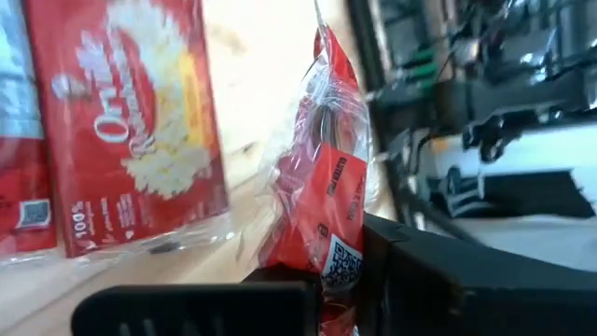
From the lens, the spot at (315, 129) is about 8.3 centimetres away.
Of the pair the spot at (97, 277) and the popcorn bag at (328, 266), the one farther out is the spot at (97, 277).
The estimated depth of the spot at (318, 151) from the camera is 8.0 centimetres.
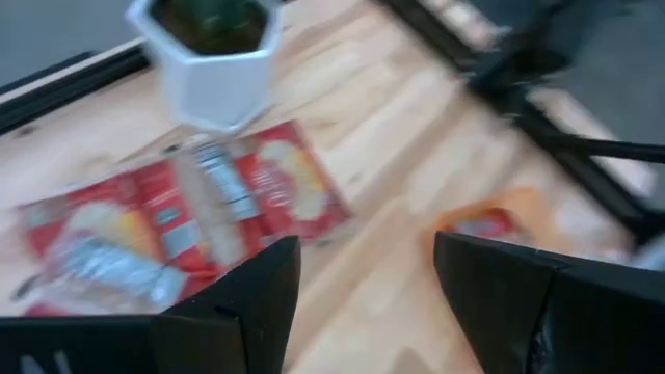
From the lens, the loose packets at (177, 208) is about 38.4 centimetres away.
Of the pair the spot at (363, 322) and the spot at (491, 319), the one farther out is the spot at (363, 322).
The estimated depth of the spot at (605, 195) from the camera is 60.0 centimetres.
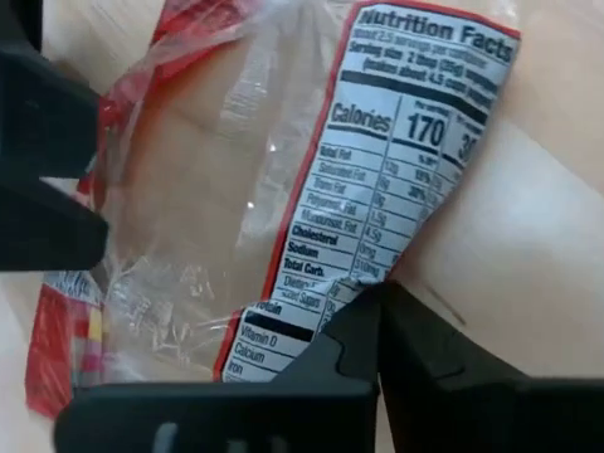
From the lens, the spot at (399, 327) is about 7.6 centimetres away.
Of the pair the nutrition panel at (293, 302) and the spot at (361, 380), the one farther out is the nutrition panel at (293, 302).
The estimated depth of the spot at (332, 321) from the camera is 7.9 centimetres.
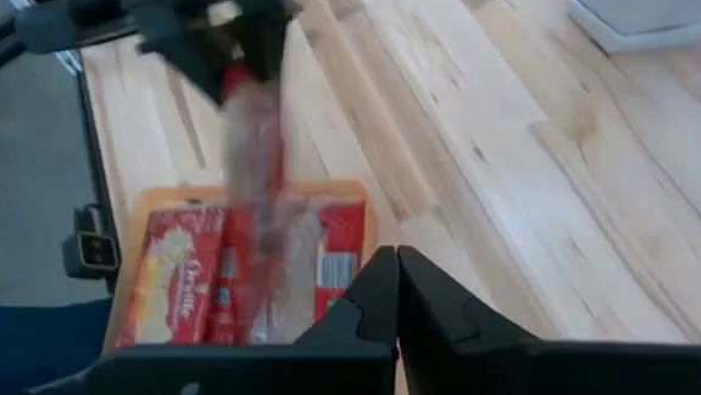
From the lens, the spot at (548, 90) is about 39.0 centimetres away.
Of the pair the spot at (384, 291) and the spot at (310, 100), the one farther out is the spot at (310, 100).
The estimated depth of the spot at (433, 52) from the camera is 43.9 centimetres.
